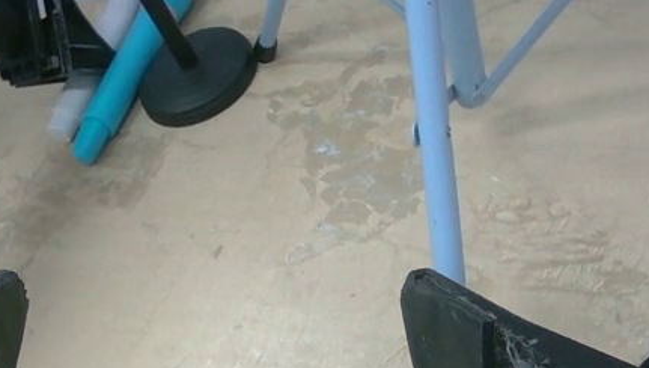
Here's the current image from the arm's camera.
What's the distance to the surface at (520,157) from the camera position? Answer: Close to 43 centimeters.
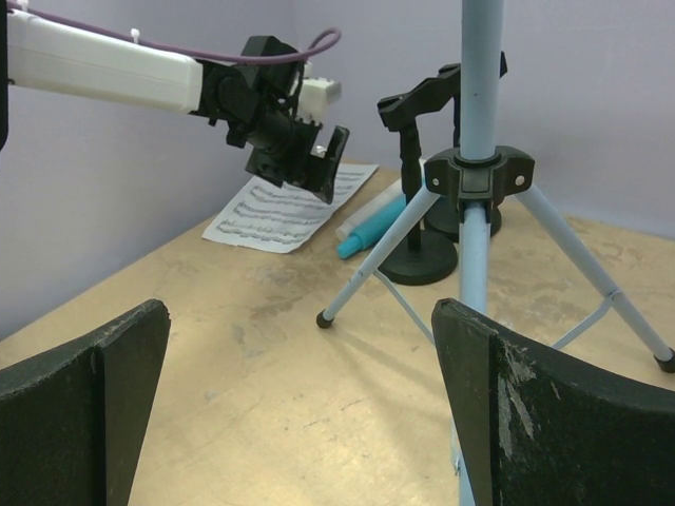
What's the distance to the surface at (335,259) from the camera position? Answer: Close to 67 centimeters.
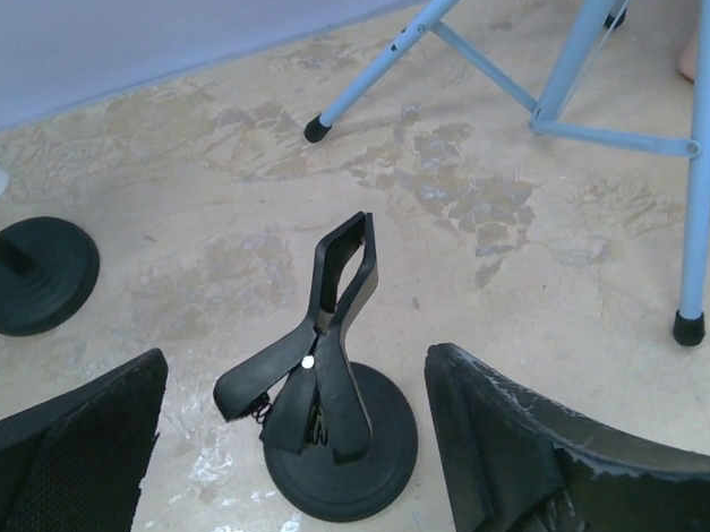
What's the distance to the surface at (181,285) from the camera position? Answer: Close to 40 centimeters.
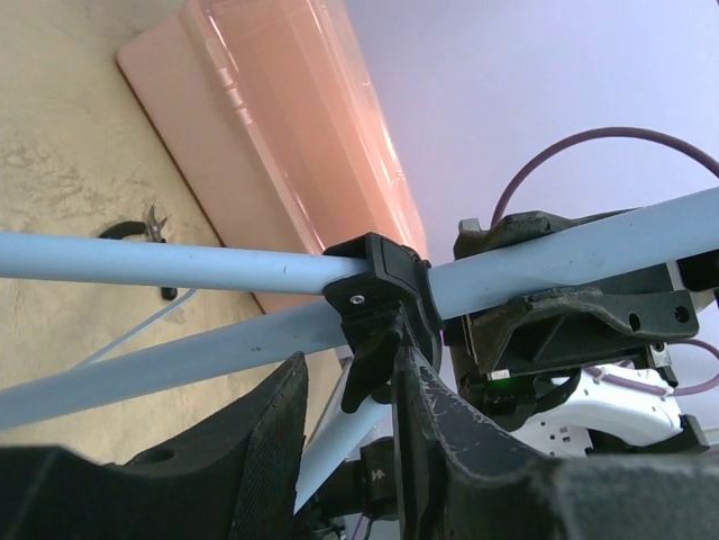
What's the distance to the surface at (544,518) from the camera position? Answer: Close to 3 centimeters.
